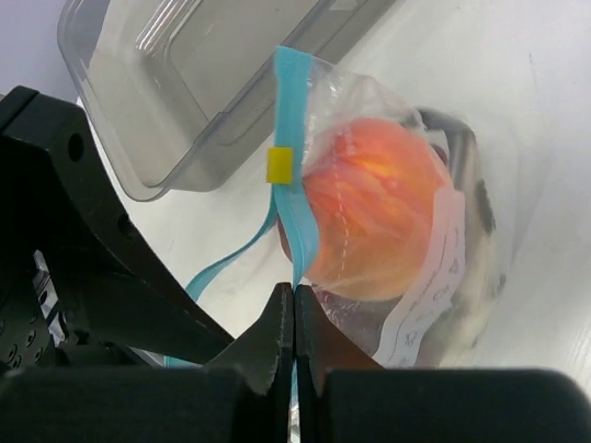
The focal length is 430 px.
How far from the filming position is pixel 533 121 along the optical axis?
29.5 centimetres

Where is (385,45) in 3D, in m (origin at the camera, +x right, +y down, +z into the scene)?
(0.076, -0.148, 0.366)

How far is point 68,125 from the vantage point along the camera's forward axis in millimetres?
111

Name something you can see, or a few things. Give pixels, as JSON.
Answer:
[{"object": "yellow slider", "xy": [281, 166]}, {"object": "clear zip-top bag", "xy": [443, 247]}]

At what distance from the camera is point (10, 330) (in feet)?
0.44

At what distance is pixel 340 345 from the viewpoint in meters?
0.09

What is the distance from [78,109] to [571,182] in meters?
0.29

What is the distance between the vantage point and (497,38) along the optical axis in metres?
0.32

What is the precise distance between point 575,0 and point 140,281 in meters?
0.33

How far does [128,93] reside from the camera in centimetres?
49.9

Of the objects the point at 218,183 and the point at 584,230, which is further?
the point at 218,183

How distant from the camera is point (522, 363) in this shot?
0.895ft

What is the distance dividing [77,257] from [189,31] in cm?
44.3

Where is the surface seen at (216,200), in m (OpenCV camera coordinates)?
(-0.080, -0.022, 0.441)

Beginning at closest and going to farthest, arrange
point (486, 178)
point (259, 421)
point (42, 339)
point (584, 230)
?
point (259, 421), point (42, 339), point (584, 230), point (486, 178)

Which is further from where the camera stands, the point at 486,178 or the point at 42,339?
the point at 486,178

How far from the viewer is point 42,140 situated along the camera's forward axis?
0.342 ft

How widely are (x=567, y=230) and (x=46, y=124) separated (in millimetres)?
291
